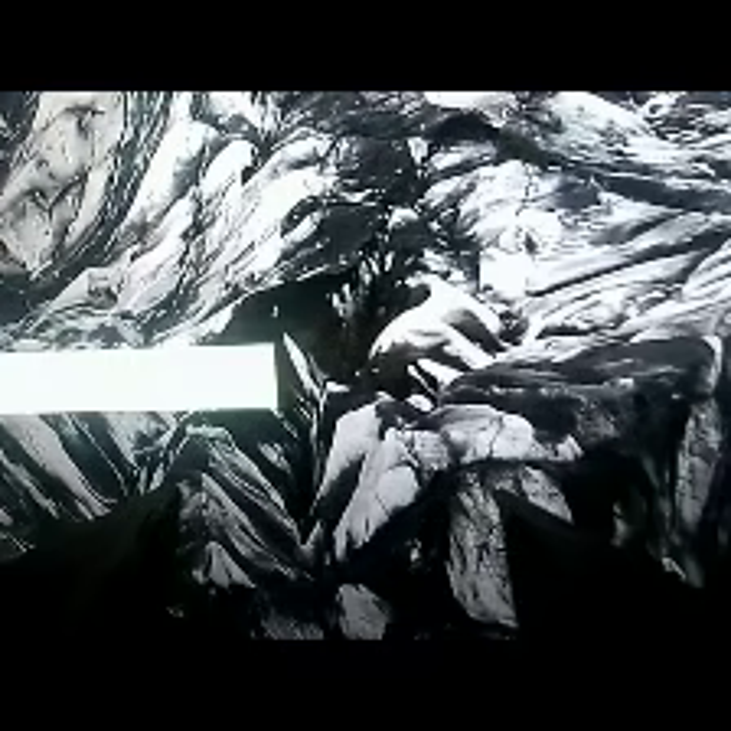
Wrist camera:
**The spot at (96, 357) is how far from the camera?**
That's 351 millimeters.

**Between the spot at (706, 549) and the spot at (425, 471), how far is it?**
Roughly 127 millimeters.

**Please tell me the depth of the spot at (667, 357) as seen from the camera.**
Approximately 314 millimeters.

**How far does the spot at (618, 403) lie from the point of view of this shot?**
Approximately 322 millimeters.

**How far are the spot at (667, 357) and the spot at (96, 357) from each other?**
My estimate is 253 millimeters.

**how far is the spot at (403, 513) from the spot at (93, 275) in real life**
~180 millimeters

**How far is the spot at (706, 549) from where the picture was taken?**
Depth: 332 millimeters.

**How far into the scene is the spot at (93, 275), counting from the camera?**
About 343 millimeters.

